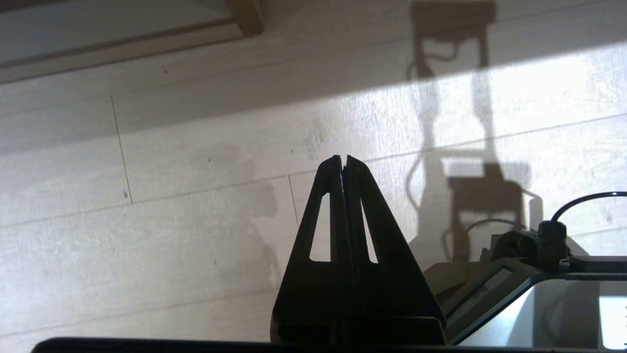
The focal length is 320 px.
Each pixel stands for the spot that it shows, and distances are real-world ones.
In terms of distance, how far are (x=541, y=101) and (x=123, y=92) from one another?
0.736m

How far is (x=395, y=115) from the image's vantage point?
560 millimetres

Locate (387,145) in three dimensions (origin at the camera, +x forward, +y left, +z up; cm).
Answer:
(56.3, -12.7, 5.9)

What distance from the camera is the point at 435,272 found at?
0.574 meters

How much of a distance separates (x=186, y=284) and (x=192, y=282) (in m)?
0.011

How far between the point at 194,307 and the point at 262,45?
48.5 centimetres

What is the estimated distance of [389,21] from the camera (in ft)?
1.805

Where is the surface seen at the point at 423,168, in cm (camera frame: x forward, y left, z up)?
(56.4, -19.1, 1.9)

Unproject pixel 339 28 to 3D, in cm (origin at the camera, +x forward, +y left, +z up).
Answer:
(55.2, -4.3, 26.1)

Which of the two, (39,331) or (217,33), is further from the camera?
(39,331)

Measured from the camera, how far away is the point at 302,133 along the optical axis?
56.4 centimetres

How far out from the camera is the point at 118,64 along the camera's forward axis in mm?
562

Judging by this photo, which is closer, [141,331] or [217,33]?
[217,33]

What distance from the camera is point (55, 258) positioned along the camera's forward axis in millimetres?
581

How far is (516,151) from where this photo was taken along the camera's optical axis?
1.837 ft

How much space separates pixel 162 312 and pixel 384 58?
606 millimetres

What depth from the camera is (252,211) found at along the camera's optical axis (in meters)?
0.572

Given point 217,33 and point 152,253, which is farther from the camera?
point 152,253

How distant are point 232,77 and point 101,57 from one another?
0.216 m

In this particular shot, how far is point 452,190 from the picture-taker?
1.859ft

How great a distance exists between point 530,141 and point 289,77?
0.436 meters
